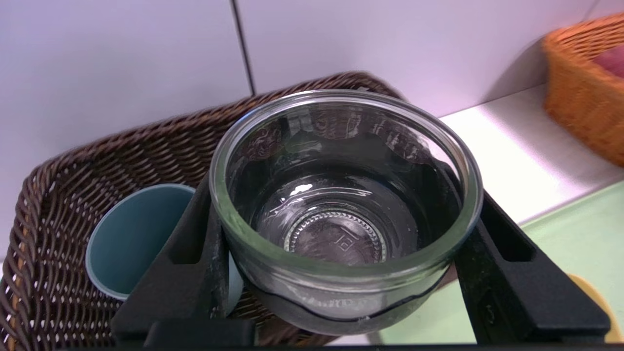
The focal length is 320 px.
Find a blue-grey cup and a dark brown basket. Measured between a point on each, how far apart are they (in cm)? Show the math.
Blue-grey cup: at (135, 227), depth: about 19.8 cm
Dark brown basket: at (57, 311), depth: about 19.1 cm
Gap across the image: about 6.7 cm
Depth gap = 19.8 - 19.1 = 0.7 cm
Straight-line distance = sqrt(gap across the image^2 + depth gap^2) = sqrt(6.7^2 + 0.7^2) = 6.7 cm
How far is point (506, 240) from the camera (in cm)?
8.6
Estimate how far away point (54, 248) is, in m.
0.21
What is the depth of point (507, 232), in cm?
8.7
